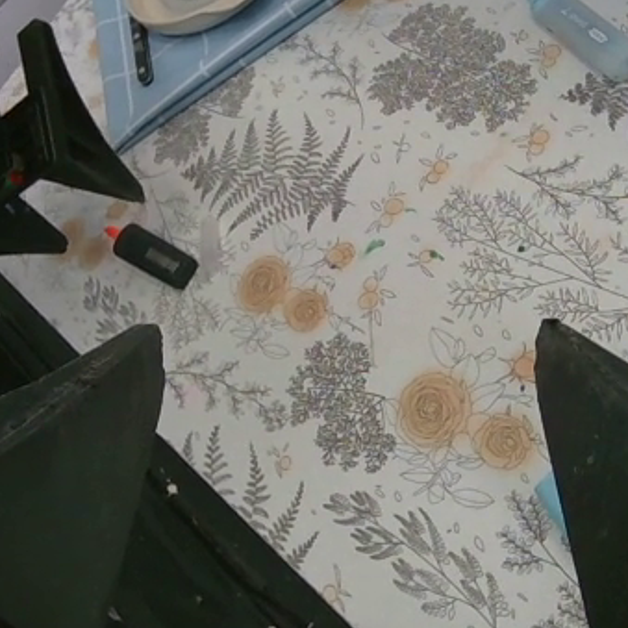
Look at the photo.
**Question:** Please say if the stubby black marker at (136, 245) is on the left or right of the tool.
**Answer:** left

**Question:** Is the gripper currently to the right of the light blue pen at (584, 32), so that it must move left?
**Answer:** no

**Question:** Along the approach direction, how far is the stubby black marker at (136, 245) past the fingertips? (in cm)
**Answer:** 25.1 centimeters

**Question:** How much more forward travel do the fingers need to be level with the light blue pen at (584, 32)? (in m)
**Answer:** 0.277 meters

